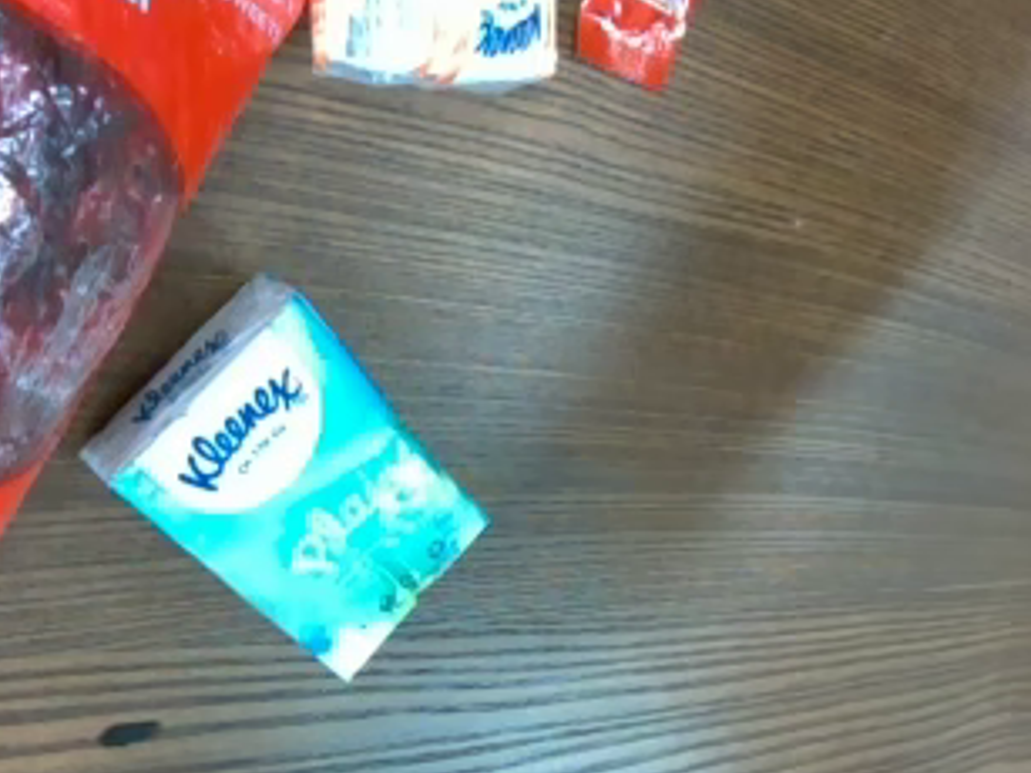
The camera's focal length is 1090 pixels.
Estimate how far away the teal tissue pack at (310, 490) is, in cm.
23.2
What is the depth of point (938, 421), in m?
0.412
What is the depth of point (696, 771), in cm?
39.2
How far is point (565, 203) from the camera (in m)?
0.272
